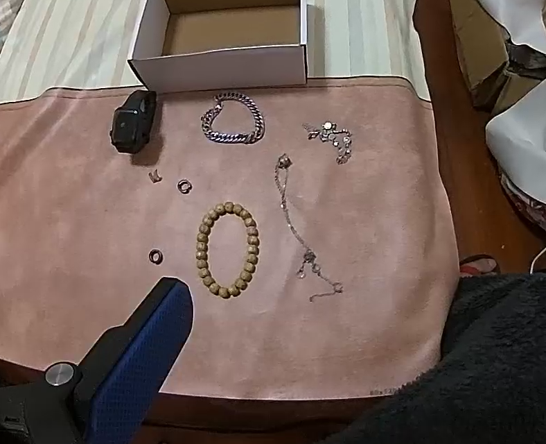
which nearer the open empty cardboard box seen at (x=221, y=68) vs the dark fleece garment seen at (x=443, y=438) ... The dark fleece garment.
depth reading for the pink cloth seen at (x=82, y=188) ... 0.442 metres.
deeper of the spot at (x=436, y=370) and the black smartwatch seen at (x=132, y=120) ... The black smartwatch seen at (x=132, y=120).
